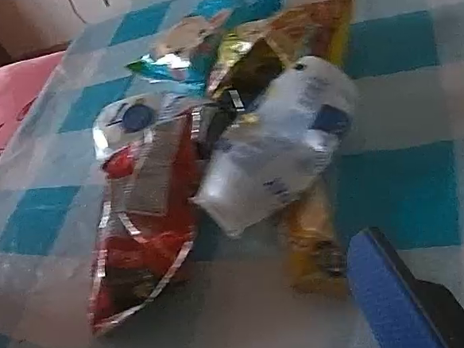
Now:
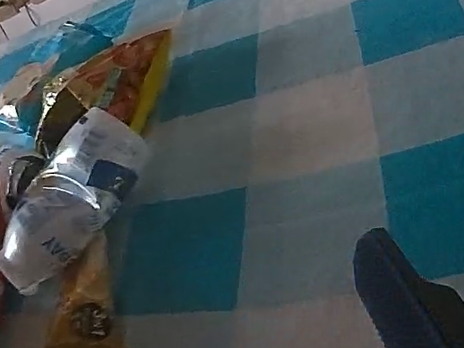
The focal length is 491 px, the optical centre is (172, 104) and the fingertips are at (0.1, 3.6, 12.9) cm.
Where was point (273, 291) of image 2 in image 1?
out of view
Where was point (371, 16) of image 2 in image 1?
out of view
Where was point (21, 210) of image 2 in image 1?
[231, 153]
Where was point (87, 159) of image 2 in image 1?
[311, 103]
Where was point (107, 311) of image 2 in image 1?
[339, 250]
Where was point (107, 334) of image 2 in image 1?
[341, 271]
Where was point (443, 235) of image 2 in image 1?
out of view
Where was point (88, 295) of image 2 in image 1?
[322, 233]
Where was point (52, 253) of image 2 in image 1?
[274, 193]
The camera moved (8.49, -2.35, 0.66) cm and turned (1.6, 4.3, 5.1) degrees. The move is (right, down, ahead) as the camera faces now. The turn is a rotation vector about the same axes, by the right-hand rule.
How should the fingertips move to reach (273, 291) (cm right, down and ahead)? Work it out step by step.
In image 1: out of view, so can't triangulate
Depth ≈ 16.4 cm
Right of the camera ≈ 3.6 cm
Down from the camera ≈ 6.7 cm
From the fingertips = (right, down, depth) − fingertips = (3.6, 6.7, 16.4) − (0.1, 3.6, 12.9) = (3.5, 3.1, 3.5) cm
Between the fingers? no
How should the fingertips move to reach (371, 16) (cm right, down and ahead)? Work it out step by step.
In image 1: out of view, so can't triangulate
Depth ≈ 24.0 cm
Right of the camera ≈ 10.4 cm
Down from the camera ≈ -4.6 cm
From the fingertips = (right, down, depth) − fingertips = (10.4, -4.6, 24.0) − (0.1, 3.6, 12.9) = (10.3, -8.2, 11.1) cm
Between the fingers? no
